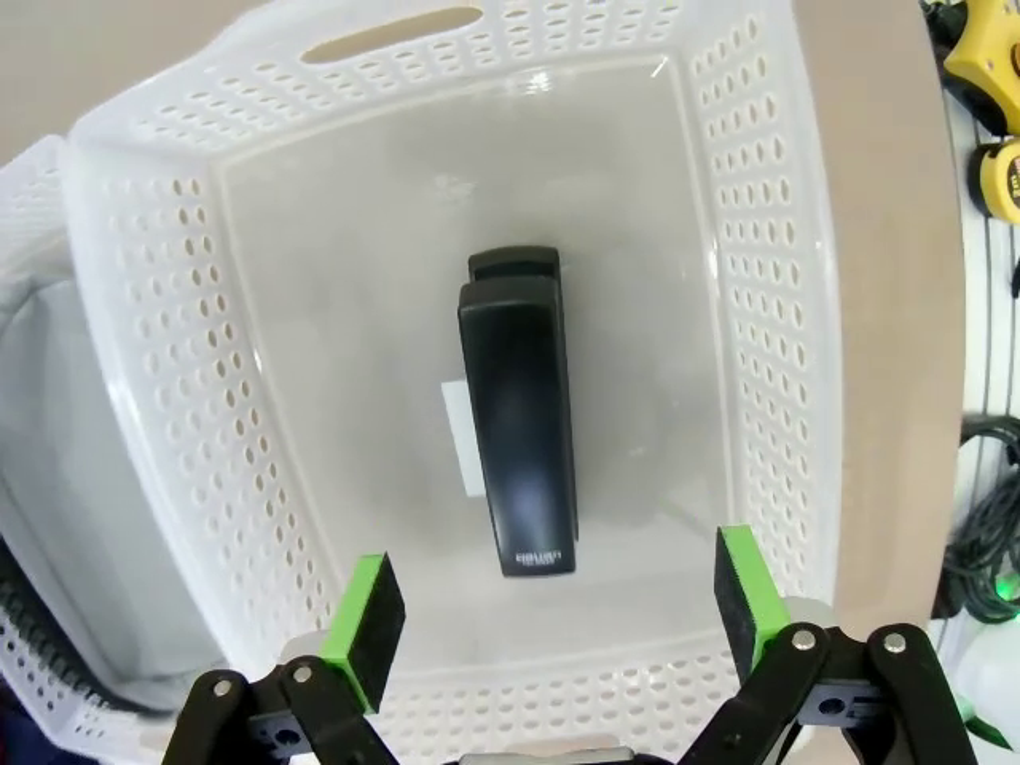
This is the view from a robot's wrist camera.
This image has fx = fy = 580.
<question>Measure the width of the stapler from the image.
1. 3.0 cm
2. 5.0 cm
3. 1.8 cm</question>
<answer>1</answer>
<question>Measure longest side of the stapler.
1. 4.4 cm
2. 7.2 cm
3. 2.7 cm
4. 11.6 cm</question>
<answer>4</answer>
